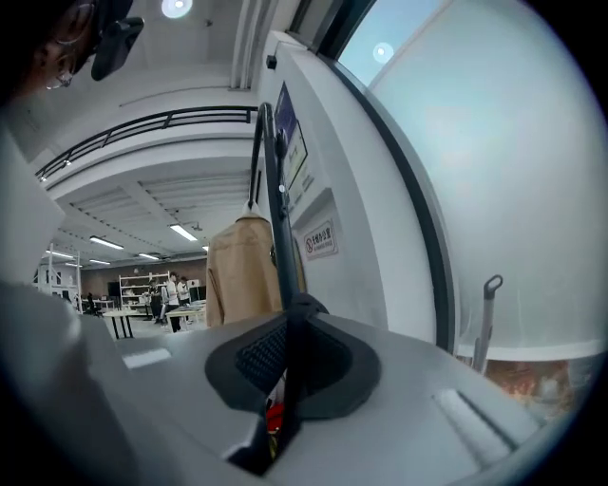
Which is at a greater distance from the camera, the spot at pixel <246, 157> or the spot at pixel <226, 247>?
spot at pixel <246, 157>
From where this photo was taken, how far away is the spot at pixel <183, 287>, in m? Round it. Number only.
3.6
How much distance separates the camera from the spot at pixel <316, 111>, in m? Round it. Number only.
0.4
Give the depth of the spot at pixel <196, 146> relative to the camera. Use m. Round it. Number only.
1.2
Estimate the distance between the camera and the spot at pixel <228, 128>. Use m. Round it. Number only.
1.3
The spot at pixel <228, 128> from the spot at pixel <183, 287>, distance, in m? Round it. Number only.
4.5
